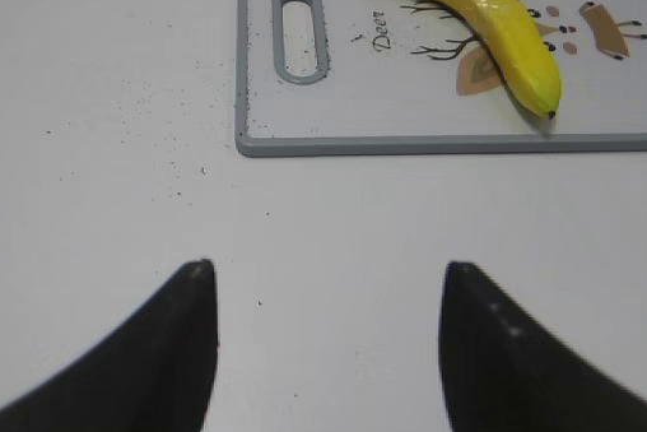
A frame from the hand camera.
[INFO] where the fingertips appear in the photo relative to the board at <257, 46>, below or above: below
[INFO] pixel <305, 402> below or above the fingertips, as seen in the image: below
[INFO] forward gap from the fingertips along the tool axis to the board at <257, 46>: 36.5 centimetres
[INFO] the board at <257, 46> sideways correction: left by 4.9 centimetres
